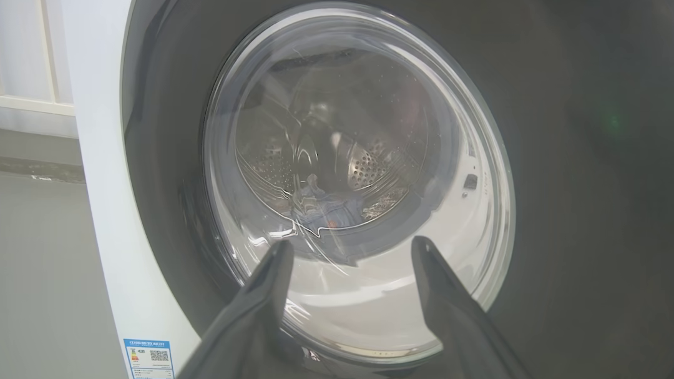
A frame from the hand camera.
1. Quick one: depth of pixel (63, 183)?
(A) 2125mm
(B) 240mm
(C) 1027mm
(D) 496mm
(C)
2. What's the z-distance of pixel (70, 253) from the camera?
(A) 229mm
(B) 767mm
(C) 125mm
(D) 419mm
(B)
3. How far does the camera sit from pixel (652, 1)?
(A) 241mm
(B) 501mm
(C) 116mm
(C)
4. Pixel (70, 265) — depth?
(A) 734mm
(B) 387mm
(A)
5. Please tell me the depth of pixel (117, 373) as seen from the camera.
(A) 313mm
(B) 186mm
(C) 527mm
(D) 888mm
(C)
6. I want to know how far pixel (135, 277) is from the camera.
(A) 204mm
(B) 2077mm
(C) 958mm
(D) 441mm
(D)
